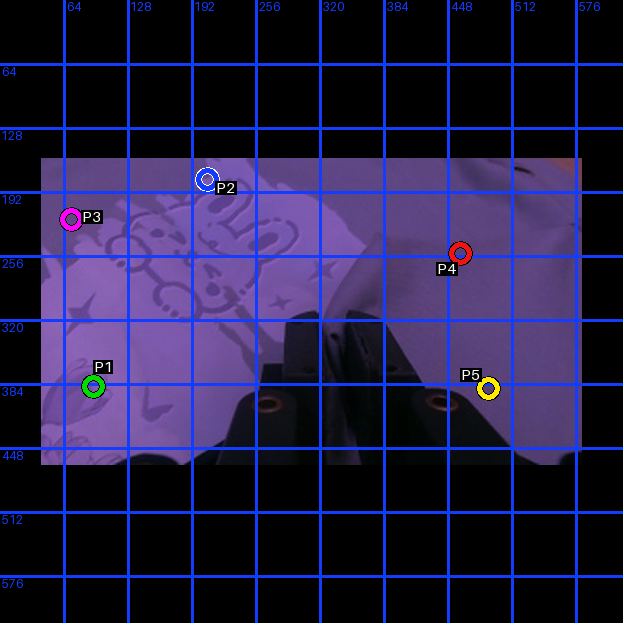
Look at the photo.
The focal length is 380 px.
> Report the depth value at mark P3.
15.8 centimeters
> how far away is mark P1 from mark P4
16.1 centimeters
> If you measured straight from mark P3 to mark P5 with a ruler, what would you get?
18.4 centimeters
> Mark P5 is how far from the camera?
14.1 centimeters
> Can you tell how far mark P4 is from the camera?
17.4 centimeters
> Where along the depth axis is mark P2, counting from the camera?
17.9 centimeters
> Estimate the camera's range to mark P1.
12.9 centimeters
